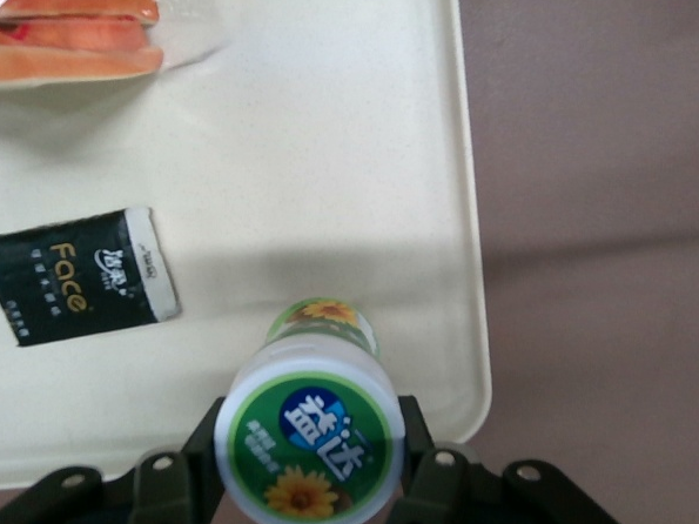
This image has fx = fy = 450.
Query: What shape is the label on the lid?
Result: The label on the lid is round.
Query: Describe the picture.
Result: A black gripper holds a white container with a green flower label by a cream tray, on which lie a dark packet marked "Face" and a clear-wrapped orange and red item.
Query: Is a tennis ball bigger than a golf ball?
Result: Yes, a tennis ball is bigger than a golf ball.
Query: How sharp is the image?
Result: It is slightly soft and grainy, but the main objects are still clear.
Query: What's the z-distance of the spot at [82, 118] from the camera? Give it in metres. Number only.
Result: 0.21
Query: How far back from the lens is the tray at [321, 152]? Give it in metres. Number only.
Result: 0.21
